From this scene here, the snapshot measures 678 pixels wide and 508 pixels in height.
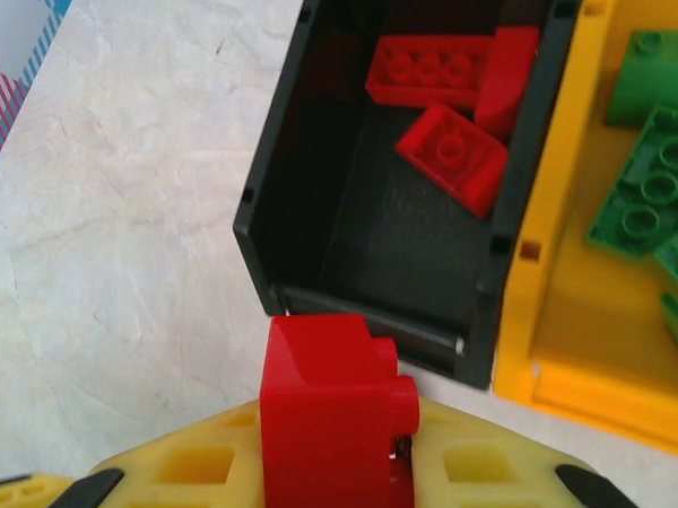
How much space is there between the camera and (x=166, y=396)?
0.990ft

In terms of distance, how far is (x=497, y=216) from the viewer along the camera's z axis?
0.515ft

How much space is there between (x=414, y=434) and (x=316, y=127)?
0.602ft

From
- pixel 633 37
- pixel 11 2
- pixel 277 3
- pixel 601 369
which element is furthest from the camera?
pixel 11 2

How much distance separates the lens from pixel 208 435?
0.072 m

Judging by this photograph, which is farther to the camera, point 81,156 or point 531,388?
point 81,156

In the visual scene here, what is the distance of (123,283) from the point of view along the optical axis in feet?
1.106

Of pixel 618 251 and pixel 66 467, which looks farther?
pixel 66 467

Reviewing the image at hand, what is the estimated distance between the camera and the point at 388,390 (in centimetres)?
6.3

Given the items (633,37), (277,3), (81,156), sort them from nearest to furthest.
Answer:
(633,37) → (277,3) → (81,156)

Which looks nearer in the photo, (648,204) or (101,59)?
(648,204)

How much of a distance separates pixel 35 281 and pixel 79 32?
0.243 meters

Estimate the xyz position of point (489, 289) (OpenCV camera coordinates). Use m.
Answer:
(0.053, 0.013, 0.157)

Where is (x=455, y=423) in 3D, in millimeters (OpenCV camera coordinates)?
(20, 29, 76)

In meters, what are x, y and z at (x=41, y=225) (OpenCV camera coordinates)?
(-0.270, -0.026, 0.393)

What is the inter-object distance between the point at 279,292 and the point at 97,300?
20.2 centimetres

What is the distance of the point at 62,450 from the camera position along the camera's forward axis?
33.3 centimetres

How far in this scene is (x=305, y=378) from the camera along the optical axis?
0.214 feet

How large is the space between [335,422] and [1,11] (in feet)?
1.894

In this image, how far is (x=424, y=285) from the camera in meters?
0.240

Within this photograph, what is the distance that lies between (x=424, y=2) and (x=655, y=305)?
18.3 centimetres

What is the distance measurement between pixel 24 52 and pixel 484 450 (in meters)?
0.597

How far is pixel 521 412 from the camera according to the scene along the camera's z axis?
21.3 cm
